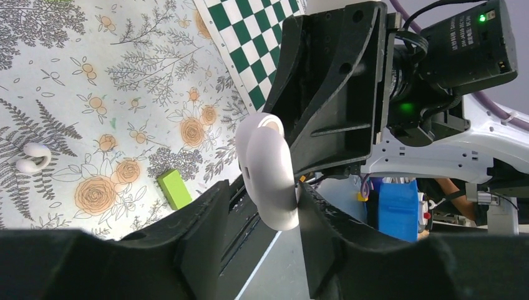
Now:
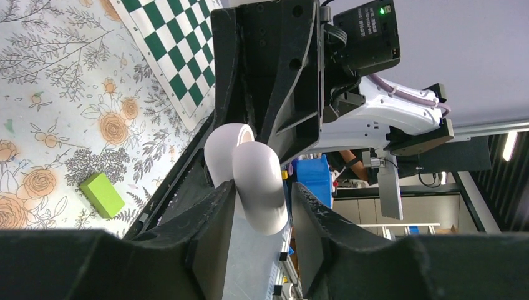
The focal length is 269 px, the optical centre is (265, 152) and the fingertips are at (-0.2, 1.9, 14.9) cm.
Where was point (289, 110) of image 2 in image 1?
[335, 116]
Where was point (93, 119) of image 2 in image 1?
[176, 122]
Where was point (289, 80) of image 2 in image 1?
[335, 83]
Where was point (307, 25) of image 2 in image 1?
[364, 30]
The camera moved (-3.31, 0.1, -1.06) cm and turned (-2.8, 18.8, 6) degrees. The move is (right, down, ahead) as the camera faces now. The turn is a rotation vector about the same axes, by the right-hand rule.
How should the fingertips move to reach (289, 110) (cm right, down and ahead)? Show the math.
Same point in image 1: (335, 116)
Lens distortion: small
With the camera's turn undone = (335, 116) rotated by (2.8, -18.8, -6) degrees = (241, 101)
Disparity in x = 241 − 289 = -48 px
Pixels from centre = 241 − 265 = -24 px
Depth = (focal length × move right − pixels from centre × move ahead) / disparity = (269 × (-3.31) − (-24) × (-1.06)) / (-48) = (-890.39 − 25.44) / (-48) = -915.83 / (-48) = 19.1 cm
Right of the camera = (x − centre x) × depth / focal length = (289 − 265) × 19.1 / 269 = 1.7 cm
Down from the camera = (y − centre y) × depth / focal length = (110 − 152) × 19.1 / 269 = -3.0 cm
Offset = (right, down, depth) − fingertips = (1.7, -3.0, 19.1) − (-0.2, 1.9, 14.9) = (1.9, -4.9, 4.2) cm
Would closing now pinch that exact spot? no
